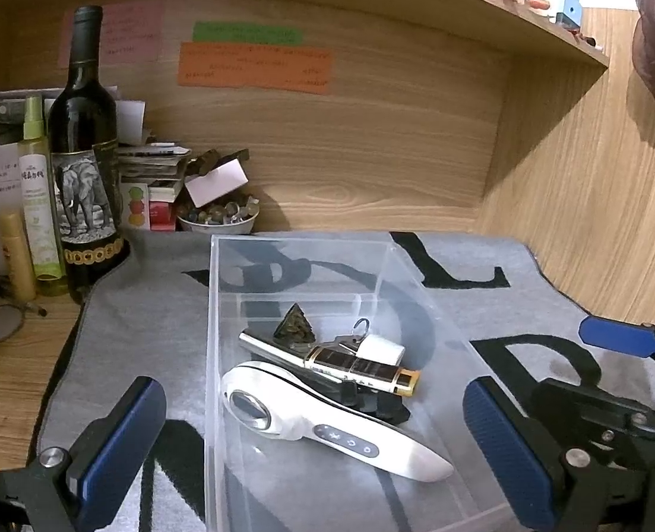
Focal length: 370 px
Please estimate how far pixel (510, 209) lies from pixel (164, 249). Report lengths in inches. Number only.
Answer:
20.9
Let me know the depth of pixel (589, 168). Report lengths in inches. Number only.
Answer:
15.7
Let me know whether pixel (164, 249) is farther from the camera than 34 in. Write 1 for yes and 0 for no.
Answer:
0
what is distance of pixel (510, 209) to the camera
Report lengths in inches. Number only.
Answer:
22.1
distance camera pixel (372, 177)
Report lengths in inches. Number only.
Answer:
22.1
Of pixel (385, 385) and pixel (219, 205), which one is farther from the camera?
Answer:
pixel (219, 205)
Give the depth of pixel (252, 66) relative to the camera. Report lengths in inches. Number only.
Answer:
17.0
